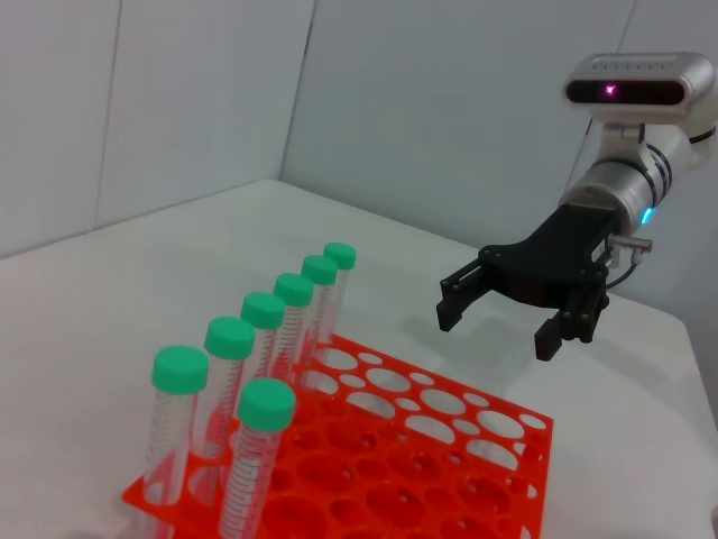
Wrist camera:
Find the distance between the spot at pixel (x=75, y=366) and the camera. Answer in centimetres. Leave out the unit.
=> 44.0
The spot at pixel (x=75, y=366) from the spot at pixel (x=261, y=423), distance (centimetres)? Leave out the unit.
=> 23.8
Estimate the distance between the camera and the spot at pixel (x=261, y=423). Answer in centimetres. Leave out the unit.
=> 24.9
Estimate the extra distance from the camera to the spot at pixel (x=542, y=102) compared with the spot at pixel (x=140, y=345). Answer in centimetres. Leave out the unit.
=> 39.3
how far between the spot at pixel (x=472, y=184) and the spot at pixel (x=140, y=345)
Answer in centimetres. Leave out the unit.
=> 57.7
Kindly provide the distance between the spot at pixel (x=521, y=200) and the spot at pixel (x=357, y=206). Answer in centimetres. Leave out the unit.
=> 23.2
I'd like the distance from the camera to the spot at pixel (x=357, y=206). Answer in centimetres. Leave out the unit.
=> 99.7
